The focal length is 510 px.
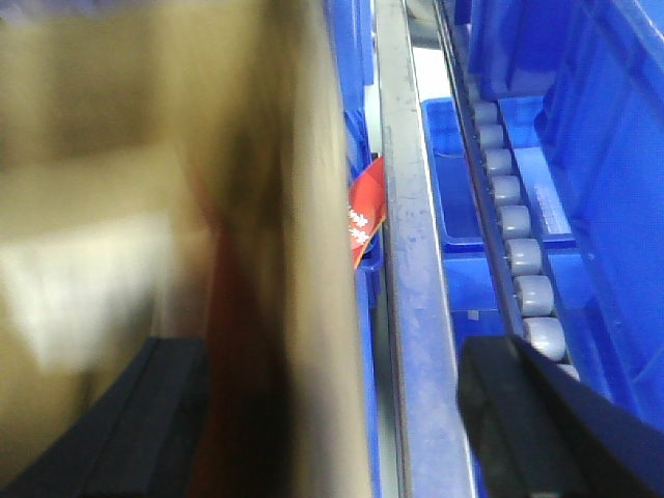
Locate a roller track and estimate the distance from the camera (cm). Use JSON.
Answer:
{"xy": [519, 229], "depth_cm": 40.3}

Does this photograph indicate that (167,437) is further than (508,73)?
No

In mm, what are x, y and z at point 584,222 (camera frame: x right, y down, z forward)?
(206, -8, 419)

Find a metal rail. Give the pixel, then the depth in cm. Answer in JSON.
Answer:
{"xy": [410, 260], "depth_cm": 35.8}

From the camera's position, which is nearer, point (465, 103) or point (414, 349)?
point (414, 349)

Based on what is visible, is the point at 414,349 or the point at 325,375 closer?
the point at 325,375

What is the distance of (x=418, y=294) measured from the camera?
341 mm

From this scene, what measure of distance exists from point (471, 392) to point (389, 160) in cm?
33.2

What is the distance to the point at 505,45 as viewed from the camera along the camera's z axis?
483mm

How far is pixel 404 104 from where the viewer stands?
0.461 meters

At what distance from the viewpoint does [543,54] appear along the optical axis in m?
0.470

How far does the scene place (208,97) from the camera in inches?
13.20

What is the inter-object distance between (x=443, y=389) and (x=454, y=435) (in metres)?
0.027

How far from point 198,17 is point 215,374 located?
0.697 feet

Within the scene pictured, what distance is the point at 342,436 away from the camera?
109mm

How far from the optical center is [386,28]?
1.793 feet

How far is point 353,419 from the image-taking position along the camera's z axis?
0.366 ft

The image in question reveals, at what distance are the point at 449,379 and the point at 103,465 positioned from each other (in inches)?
10.13

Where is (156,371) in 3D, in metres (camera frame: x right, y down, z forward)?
(-0.033, 0.026, 0.097)
